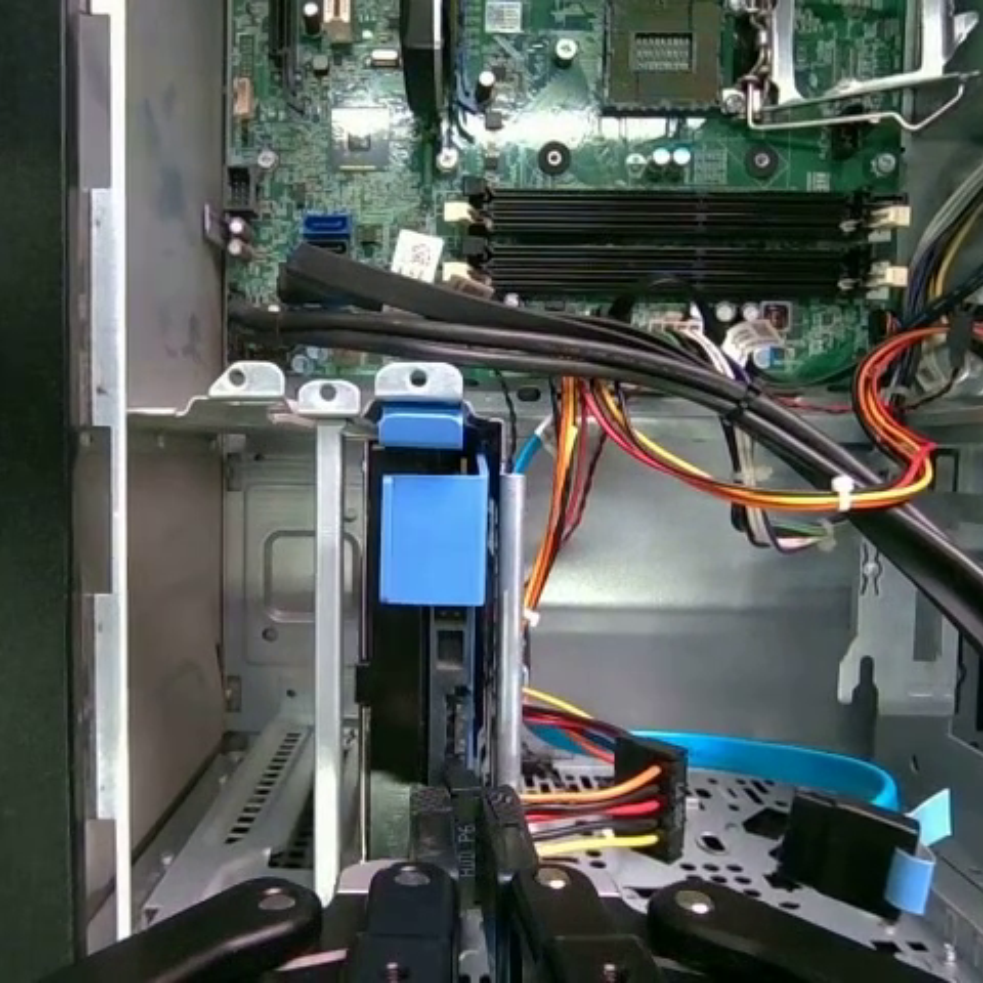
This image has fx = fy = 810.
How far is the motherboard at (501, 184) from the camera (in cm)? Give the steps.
Actual span ≈ 24.2 cm
Edge pixels: (228, 179), (896, 192)
Span in the image = √((896 - 228)² + (192 - 179)²) = 668 px
Distance = focal length × actual span / span in the image = 810 × 24.2 / 668 = 29.3 cm
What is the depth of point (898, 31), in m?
0.29
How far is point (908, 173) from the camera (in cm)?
29.9
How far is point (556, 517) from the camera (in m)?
0.25
